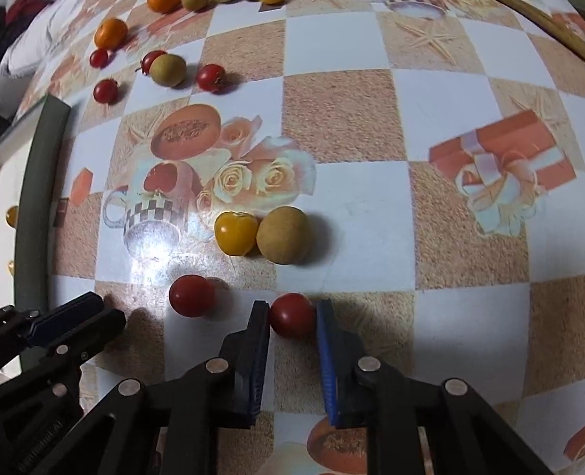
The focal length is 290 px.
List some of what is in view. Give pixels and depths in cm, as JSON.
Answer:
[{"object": "red cherry tomato", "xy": [292, 315], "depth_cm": 11.2}, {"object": "round tan fruit", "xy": [283, 235], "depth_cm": 11.9}, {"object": "yellow tomato", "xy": [236, 233], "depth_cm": 12.8}]

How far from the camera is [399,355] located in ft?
0.391

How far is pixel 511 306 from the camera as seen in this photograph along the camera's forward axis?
0.362 feet

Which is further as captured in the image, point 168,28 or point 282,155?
point 168,28

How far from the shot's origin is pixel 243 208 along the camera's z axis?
148 millimetres

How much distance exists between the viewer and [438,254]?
124 mm

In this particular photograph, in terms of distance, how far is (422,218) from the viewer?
0.128m

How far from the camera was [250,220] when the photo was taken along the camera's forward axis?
13.1 cm

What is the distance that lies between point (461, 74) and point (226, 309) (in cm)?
19.3

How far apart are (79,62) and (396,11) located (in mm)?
348

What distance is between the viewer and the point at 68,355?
0.321 feet

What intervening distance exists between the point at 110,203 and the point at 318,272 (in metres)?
0.147

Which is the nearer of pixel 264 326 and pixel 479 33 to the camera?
pixel 264 326

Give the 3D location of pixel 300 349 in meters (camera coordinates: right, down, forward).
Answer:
(0.004, 0.052, 0.129)

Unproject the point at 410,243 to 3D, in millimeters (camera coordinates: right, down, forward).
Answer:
(55, 3, 127)

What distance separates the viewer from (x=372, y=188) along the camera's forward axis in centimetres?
13.5

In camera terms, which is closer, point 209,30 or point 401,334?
point 401,334

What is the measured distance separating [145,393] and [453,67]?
0.217 metres
